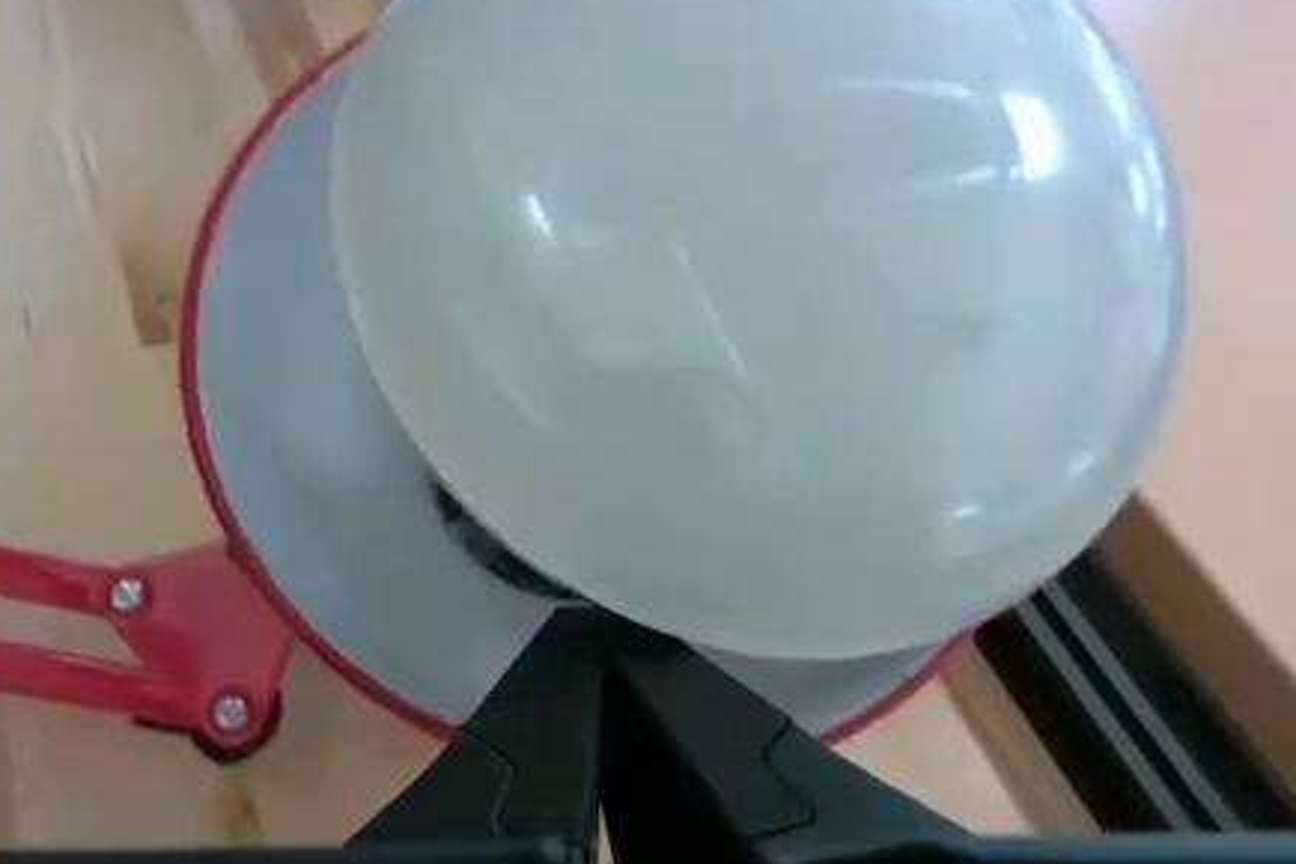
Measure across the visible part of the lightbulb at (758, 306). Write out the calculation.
True span ≈ 9.2 cm
Opposite edges: (353, 306), (1178, 306)
Span in pixels = 1178 - 353 = 825 px
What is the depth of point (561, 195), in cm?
9.8
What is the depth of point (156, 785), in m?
0.211
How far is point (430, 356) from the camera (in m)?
0.100
